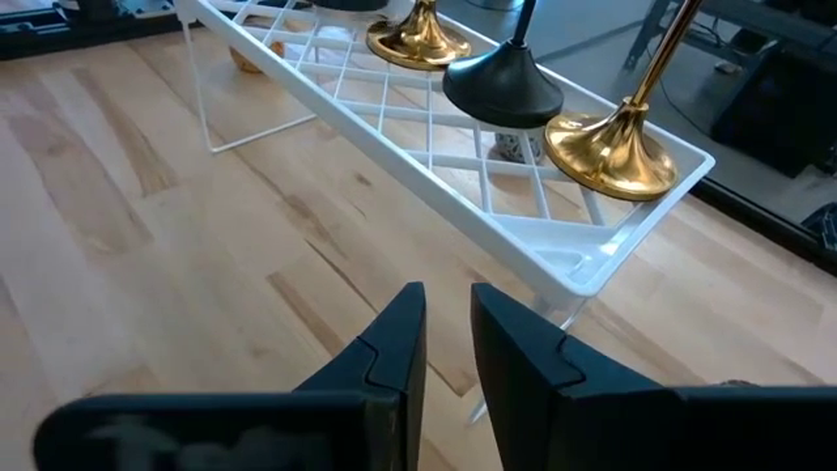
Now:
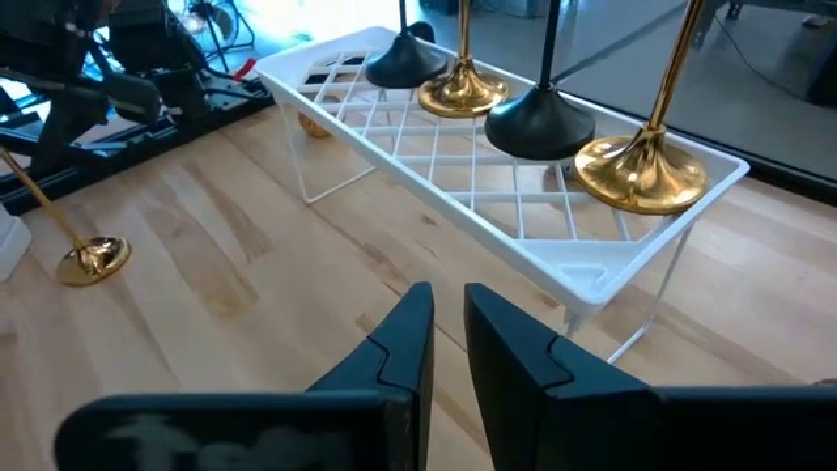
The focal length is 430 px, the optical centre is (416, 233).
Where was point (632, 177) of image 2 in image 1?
[605, 152]
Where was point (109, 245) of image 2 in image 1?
out of view
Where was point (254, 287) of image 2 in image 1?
[147, 226]
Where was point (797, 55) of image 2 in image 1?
[707, 94]
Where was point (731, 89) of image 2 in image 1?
[653, 113]
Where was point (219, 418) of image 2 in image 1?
on the gripper
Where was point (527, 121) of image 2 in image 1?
[496, 79]
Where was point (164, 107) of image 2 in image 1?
[55, 0]
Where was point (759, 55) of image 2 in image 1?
[678, 88]
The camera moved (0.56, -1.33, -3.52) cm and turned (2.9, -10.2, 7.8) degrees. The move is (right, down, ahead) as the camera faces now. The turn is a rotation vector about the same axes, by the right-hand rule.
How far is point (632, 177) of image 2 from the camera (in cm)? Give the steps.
In image 1: (605, 152)
Lens distortion: small
With the camera's turn undone = (605, 152) rotated by (-2.9, 10.2, -7.8) degrees = (689, 135)
Disparity in x = 689 − 632 = 57 px
Pixels from centre = 689 − 416 = 273 px
Depth = (focal length × move right − pixels from centre × move ahead) ÷ disparity = (430 × 0.56 − 273 × (-3.52)) ÷ 57 = (240.8 − (-960.96)) ÷ 57 = 1201.76 ÷ 57 = 21.1 cm
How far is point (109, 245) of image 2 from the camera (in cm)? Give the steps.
In image 1: out of view, so can't triangulate
Depth ≈ 43.7 cm
